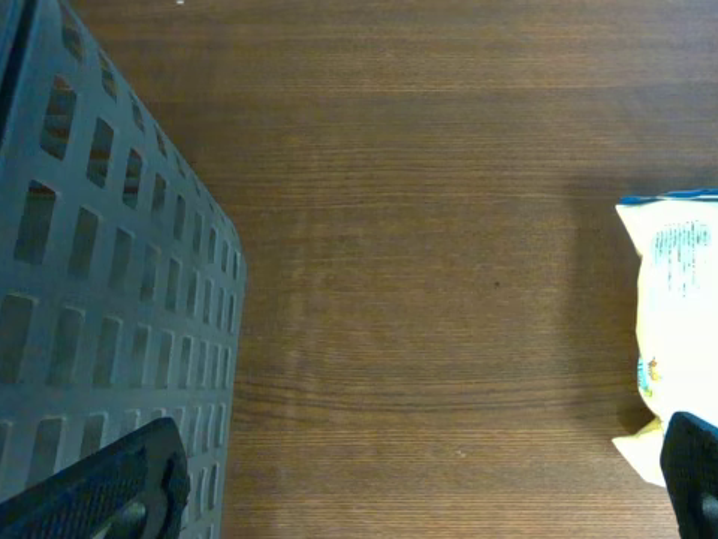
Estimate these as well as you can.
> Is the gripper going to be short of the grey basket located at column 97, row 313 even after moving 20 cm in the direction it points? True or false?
false
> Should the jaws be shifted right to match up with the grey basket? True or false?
false
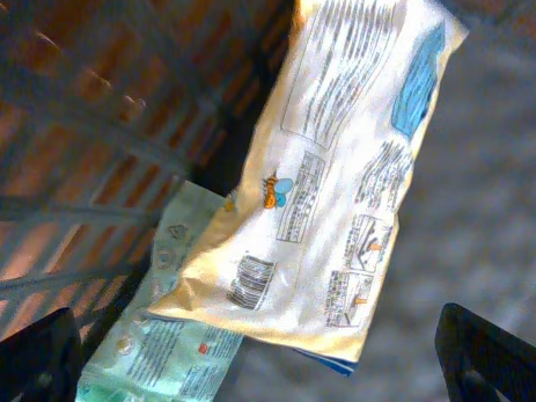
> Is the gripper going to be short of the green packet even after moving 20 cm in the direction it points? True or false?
false
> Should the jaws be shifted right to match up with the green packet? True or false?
false
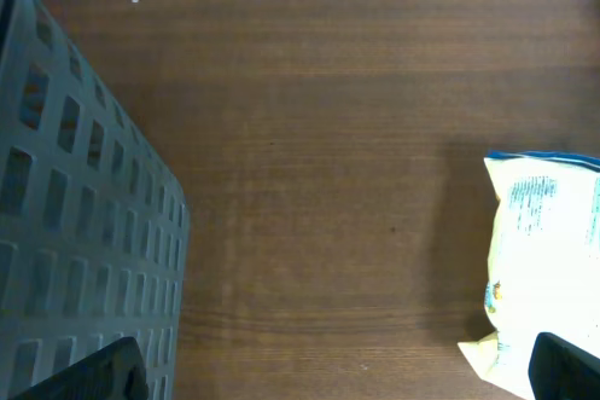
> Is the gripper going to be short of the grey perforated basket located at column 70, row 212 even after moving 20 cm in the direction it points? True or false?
false
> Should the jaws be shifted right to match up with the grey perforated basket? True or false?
false
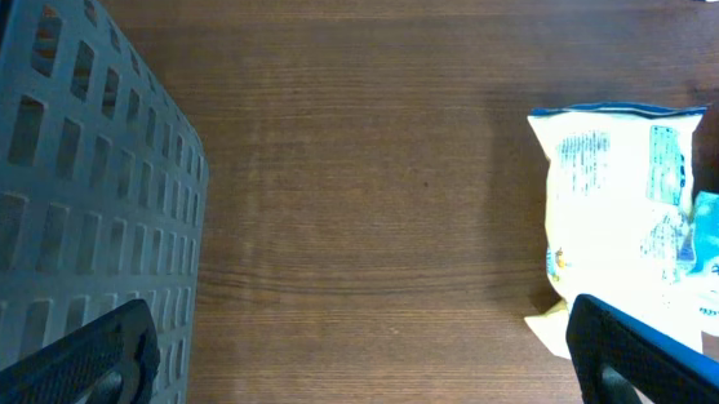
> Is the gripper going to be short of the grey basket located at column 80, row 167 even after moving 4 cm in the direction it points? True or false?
true
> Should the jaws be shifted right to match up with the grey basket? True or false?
false
